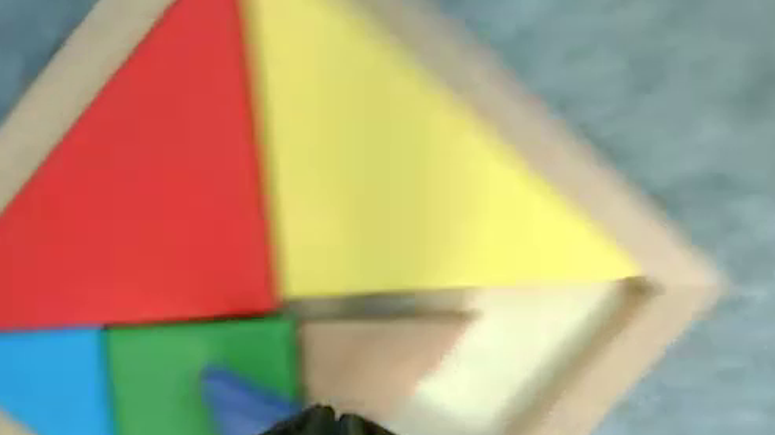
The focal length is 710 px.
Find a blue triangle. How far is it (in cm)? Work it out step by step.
Position in the image: (44, 377)
Endpoints: (17, 419), (84, 329)
Size in pixels = √((84 - 17)² + (419 - 329)²) = 112 px
Real size ≈ 2.1 cm
Depth = focal length · real size / size in pixels = 710 · 2.1 / 112 = 13.3 cm
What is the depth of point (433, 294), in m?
0.139
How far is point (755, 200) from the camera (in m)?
0.144
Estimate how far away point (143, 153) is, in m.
0.127
